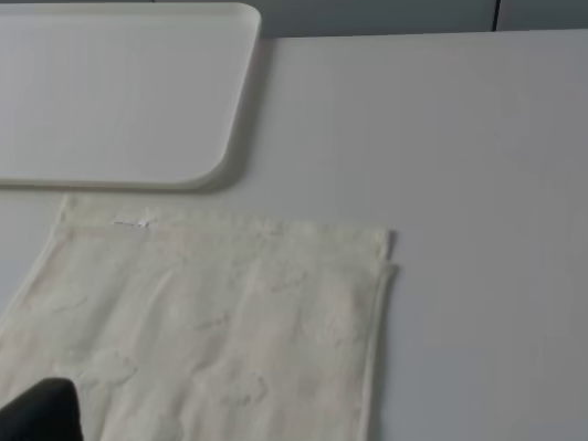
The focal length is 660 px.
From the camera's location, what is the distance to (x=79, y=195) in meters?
0.531

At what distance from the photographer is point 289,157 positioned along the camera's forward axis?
0.541 m

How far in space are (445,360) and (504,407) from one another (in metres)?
0.042

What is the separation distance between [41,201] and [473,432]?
14.35 inches

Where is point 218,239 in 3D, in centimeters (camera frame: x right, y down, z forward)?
(-5.5, 1.4, 48.6)

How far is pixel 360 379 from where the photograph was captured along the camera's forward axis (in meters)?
0.394

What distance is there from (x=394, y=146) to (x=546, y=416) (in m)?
0.247

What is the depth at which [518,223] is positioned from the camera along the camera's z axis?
0.471m

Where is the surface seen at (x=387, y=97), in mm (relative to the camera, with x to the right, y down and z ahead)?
(82, -108, 583)

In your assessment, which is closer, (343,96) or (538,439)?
(538,439)

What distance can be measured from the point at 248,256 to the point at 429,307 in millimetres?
132

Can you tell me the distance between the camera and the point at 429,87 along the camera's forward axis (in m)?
0.588

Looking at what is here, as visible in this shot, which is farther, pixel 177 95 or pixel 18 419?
pixel 177 95

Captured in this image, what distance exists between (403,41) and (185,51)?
0.697 ft

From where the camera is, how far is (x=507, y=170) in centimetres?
50.8

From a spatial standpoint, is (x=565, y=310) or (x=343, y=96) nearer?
(x=565, y=310)

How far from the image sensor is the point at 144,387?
1.321ft

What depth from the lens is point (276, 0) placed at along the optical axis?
714 millimetres

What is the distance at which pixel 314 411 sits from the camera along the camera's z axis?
0.382 meters

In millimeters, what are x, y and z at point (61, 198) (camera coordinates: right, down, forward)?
(-182, -17, 532)

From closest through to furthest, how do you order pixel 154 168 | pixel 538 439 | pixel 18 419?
1. pixel 18 419
2. pixel 538 439
3. pixel 154 168

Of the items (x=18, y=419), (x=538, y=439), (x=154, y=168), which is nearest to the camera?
(x=18, y=419)

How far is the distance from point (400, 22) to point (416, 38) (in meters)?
0.077
